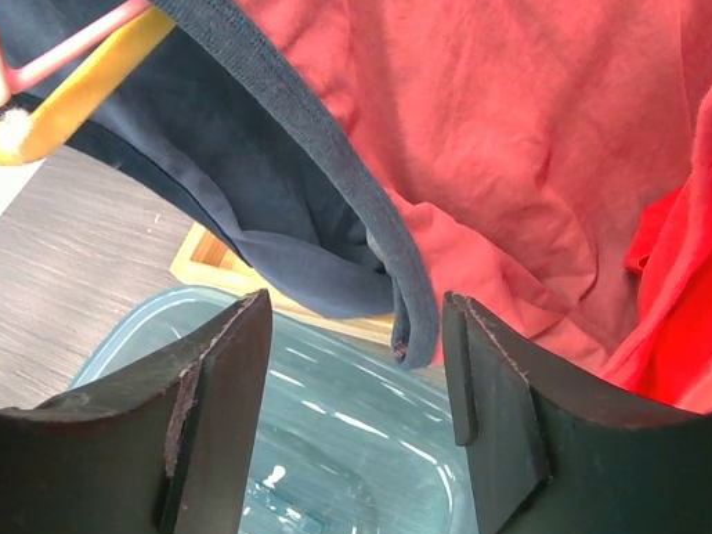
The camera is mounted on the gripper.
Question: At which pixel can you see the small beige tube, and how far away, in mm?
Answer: Small beige tube not found

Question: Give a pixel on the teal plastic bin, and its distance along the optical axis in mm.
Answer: (336, 465), 453 millimetres

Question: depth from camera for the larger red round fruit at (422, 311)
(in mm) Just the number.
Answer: Not found

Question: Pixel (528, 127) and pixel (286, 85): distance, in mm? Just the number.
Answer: 161

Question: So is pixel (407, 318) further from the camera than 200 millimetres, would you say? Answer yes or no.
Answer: Yes

